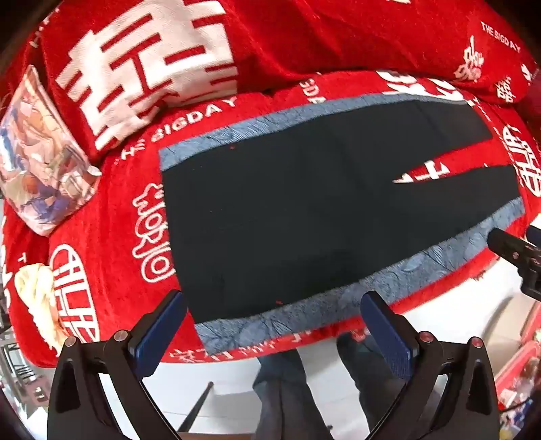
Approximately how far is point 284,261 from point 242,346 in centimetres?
14.5

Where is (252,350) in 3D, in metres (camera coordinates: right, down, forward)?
(-0.035, 0.210, 0.323)

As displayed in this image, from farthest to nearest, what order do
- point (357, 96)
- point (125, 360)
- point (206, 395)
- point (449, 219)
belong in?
point (206, 395) → point (357, 96) → point (449, 219) → point (125, 360)

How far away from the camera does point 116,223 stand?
326 millimetres

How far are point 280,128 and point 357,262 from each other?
0.262m

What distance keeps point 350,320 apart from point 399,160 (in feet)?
0.950

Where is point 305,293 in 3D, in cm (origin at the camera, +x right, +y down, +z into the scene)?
(4.7, 8.9, 28.6)

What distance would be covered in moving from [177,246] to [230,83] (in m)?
0.337

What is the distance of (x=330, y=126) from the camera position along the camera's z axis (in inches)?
12.88

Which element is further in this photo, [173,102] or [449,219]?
[173,102]

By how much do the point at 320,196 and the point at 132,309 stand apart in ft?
1.253

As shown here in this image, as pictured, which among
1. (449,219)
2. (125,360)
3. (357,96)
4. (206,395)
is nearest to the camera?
(125,360)

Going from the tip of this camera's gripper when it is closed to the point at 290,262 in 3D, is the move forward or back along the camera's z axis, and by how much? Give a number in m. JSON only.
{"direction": "forward", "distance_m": 0.160}

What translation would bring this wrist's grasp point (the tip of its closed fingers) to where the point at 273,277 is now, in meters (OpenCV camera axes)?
(0.002, 0.031, 0.158)

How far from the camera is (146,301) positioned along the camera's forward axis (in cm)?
30.0

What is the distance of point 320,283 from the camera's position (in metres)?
0.286

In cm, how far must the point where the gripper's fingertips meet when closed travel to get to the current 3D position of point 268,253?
16.3

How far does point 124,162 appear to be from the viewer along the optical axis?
1.163 feet

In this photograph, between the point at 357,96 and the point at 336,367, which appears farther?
the point at 336,367

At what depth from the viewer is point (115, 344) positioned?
0.058m

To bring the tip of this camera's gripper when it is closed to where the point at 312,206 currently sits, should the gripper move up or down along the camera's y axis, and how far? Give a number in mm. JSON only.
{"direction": "up", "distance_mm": 70}

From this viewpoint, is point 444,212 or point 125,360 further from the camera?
point 444,212

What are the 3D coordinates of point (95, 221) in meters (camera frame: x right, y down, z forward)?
(-0.382, -0.020, 0.330)

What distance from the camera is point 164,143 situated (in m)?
0.361

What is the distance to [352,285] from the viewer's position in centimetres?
28.3

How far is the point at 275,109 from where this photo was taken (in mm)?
390

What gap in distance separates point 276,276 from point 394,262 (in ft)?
0.598
